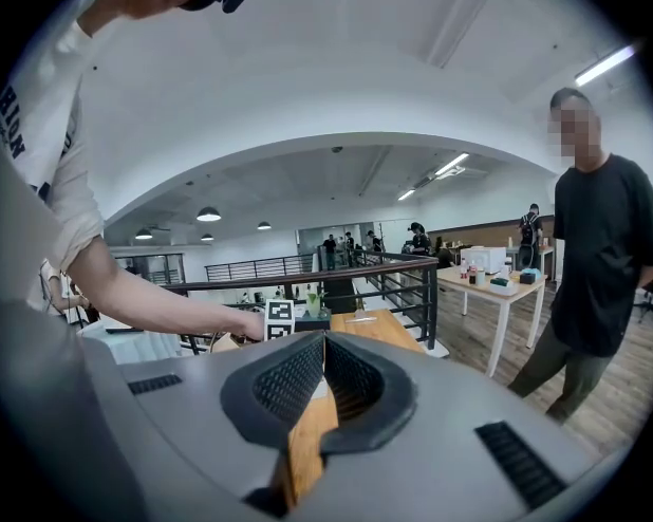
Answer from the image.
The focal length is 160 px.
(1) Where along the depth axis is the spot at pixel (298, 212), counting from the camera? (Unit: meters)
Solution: 5.70 m
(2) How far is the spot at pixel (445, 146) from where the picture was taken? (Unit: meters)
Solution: 1.23 m
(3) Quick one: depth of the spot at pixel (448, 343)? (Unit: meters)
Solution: 1.44 m
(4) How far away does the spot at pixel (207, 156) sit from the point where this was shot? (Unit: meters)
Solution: 1.16 m
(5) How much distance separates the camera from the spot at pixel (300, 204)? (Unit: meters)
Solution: 5.69 m
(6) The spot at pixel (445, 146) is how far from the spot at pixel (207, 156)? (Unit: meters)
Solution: 2.44 m
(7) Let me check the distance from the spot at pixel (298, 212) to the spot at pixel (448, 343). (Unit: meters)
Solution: 5.61 m
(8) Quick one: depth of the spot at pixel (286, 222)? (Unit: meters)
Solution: 5.72 m
